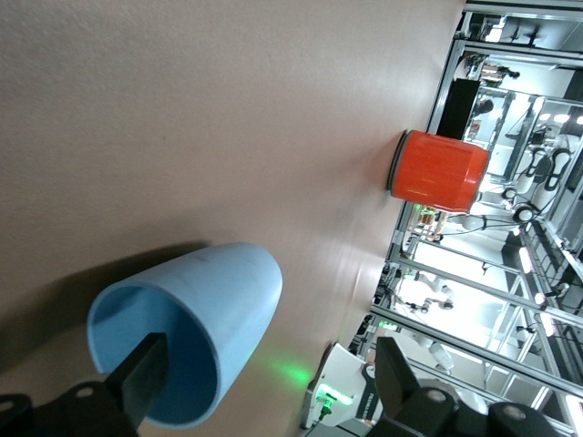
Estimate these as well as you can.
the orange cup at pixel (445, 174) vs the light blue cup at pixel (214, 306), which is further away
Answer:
The orange cup
